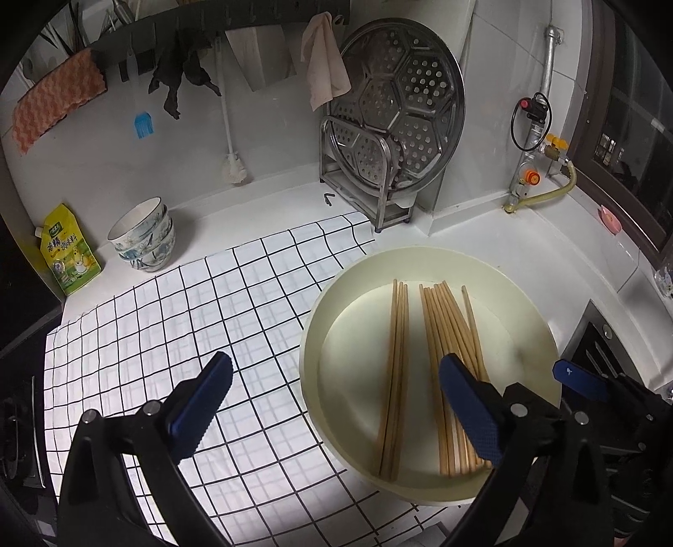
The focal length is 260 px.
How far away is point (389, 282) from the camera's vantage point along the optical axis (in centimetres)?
33.4

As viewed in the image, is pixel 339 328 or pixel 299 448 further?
pixel 339 328

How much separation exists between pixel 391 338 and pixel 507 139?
1.541 ft

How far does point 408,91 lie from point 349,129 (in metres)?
0.153

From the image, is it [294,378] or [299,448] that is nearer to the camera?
[299,448]

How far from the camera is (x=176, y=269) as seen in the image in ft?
1.151

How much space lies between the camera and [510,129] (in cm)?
36.3

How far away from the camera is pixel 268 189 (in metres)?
0.517

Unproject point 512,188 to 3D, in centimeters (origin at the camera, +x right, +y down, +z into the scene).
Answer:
(42.5, -22.5, 48.1)

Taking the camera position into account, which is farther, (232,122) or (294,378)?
(232,122)

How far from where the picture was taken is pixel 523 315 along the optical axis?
0.267m

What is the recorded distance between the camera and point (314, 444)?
0.231 metres

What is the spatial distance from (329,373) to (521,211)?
0.612 meters

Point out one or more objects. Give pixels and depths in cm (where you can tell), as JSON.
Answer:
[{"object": "perforated metal steamer tray", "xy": [399, 105], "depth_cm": 30.1}, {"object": "steel rack", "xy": [385, 181], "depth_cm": 37.1}, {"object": "white counter", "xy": [484, 227], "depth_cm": 47.9}, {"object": "checked mat", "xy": [201, 319], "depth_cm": 32.3}, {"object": "yellow refill pouch", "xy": [66, 251]}]

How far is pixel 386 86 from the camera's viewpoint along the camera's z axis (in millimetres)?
302

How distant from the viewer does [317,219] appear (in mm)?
471

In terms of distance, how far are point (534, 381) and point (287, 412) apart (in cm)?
29.7

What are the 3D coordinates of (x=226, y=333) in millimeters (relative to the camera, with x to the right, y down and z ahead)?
(-144, 67, 312)
